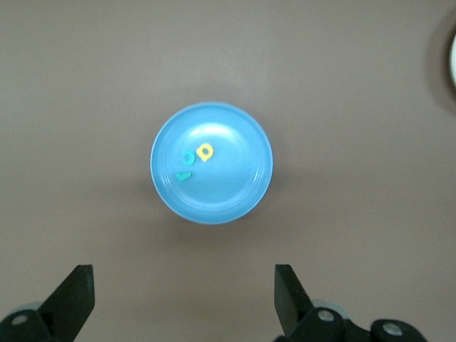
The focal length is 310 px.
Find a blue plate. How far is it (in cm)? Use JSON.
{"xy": [219, 189], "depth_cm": 51.6}
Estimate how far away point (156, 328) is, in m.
0.557
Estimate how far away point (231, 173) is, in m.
0.513
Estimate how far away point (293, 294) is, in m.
0.120
